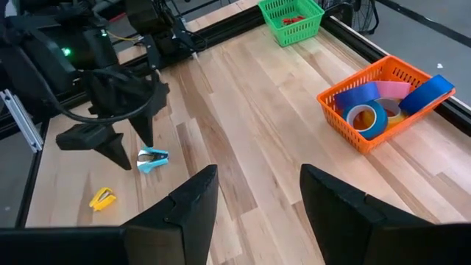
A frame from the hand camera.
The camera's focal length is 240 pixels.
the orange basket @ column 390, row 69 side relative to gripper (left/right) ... Right.
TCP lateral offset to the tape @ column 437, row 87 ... 24.5 centimeters to the right.
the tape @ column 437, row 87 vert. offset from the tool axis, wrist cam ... 0.3 centimeters up.
